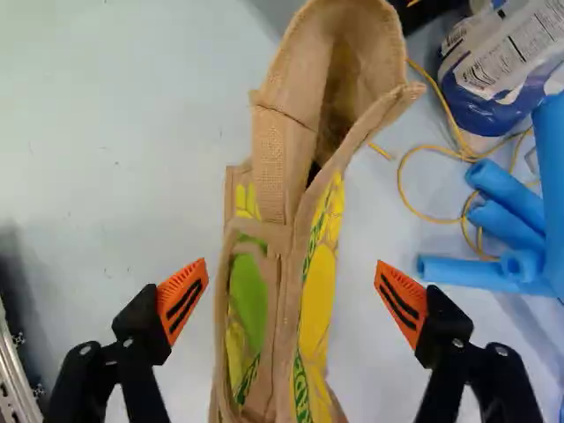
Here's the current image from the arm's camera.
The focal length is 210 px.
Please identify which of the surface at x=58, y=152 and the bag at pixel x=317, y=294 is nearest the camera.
bag at pixel x=317, y=294
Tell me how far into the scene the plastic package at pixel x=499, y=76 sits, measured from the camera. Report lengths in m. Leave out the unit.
0.352
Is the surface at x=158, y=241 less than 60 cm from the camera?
yes
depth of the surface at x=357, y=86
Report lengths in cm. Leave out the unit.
17.1
